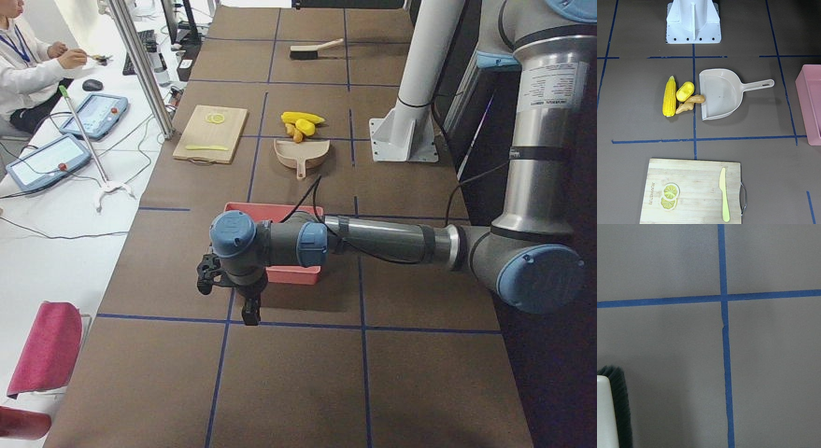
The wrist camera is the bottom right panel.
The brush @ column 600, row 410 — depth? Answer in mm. 275 mm
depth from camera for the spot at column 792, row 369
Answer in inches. 13 in
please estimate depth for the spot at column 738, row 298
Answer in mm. 324 mm
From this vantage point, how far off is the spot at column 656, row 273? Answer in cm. 33 cm
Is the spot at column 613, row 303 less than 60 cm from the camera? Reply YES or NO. YES
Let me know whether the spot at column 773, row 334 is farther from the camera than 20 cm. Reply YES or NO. YES
